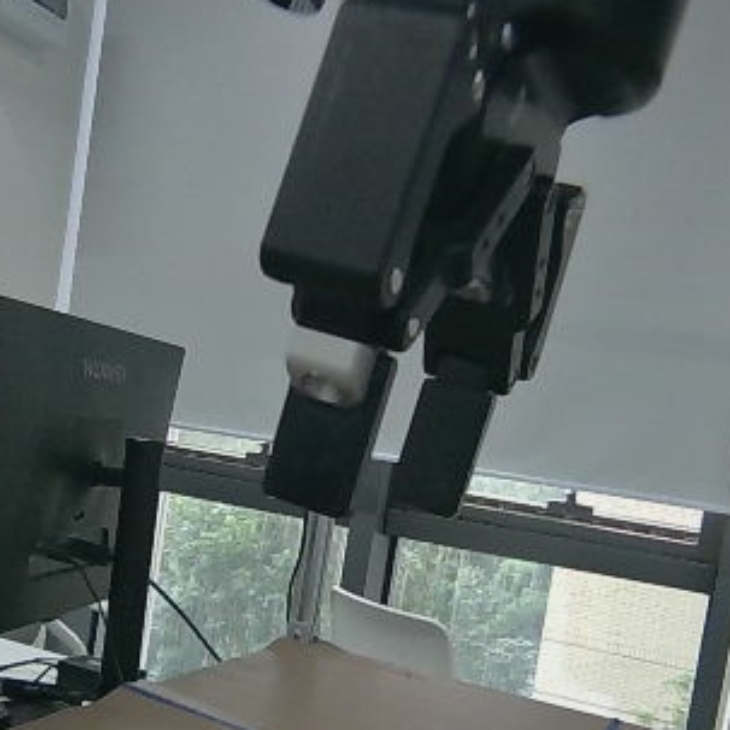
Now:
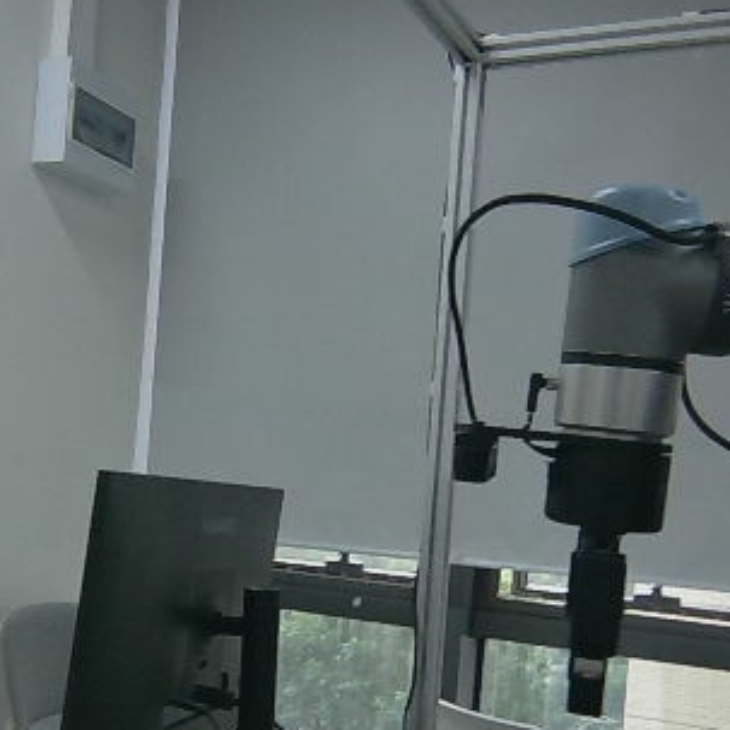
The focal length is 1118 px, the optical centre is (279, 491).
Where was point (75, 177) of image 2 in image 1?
[4, 24]
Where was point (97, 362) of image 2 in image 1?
[18, 227]
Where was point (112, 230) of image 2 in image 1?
[40, 87]
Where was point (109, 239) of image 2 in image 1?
[37, 98]
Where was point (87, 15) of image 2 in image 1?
out of view
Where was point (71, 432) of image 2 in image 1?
out of view
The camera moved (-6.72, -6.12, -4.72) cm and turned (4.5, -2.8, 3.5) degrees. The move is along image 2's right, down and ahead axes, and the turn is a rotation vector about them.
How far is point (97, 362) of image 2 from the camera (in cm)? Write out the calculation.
In image 1: (18, 227)
Lens distortion: small
Without the rotation = (18, 227) rotated by (-4.5, 2.8, -3.5) degrees = (66, 335)
Shift in x = 66 - 97 = -31 px
Pixels from centre = 66 - 279 = -213 px
Depth = (focal length × move right - pixels from centre × move ahead) / shift = (1118 × (-6.72) - (-213) × (-4.72)) / (-31) = (-7512.96 - 1005.36) / (-31) = -8518.32 / (-31) = 274.8 cm
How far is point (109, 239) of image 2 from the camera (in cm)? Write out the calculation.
In image 1: (37, 98)
Lens distortion: small
Without the rotation = (37, 98) rotated by (-4.5, 2.8, -3.5) degrees = (79, 211)
Shift in x = 79 - 109 = -30 px
Pixels from centre = 79 - 279 = -200 px
Depth = (focal length × move right - pixels from centre × move ahead) / shift = (1118 × (-6.72) - (-200) × (-4.72)) / (-30) = (-7512.96 - 944) / (-30) = -8456.96 / (-30) = 281.9 cm
